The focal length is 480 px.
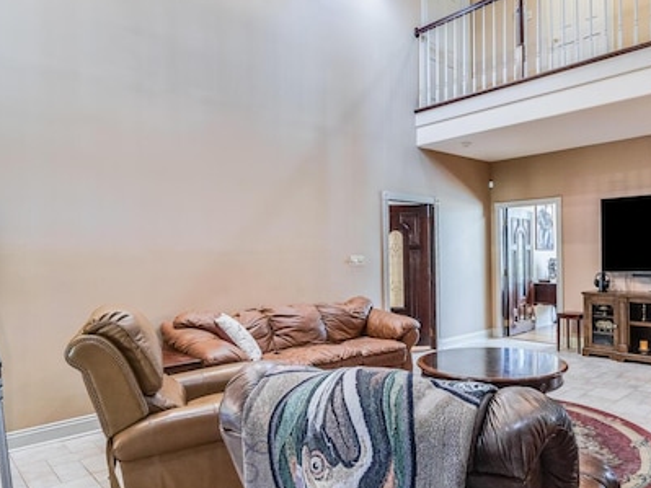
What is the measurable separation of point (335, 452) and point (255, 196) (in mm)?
4001

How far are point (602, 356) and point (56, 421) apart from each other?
18.4 ft

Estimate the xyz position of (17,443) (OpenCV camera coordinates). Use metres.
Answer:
(-2.17, 1.43, 3.70)

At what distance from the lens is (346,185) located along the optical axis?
558 centimetres

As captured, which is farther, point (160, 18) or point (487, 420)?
point (160, 18)

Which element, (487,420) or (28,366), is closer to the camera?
(487,420)

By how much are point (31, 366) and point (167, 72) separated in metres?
2.59

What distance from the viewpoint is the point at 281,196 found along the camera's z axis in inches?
200

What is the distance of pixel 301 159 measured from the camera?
5.23m

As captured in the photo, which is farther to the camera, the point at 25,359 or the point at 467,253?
the point at 467,253

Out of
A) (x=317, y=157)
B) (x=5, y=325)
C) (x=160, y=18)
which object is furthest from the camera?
(x=317, y=157)

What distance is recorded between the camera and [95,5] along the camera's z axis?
4.14 meters

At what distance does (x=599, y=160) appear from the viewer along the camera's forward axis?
599 cm

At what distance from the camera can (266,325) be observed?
14.7ft

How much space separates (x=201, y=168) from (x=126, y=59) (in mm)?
1028

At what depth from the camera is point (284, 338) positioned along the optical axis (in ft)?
14.7

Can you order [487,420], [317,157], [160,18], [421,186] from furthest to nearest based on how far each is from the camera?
[421,186] → [317,157] → [160,18] → [487,420]

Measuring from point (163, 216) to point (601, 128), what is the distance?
15.1 ft

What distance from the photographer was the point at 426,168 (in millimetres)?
6398

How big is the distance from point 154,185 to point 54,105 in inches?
34.6

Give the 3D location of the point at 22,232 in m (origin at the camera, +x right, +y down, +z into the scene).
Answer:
(-2.15, -0.07, 3.78)

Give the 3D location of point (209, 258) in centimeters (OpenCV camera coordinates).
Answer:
(-103, 14, 459)

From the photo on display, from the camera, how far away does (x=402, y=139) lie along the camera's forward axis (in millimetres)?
6126
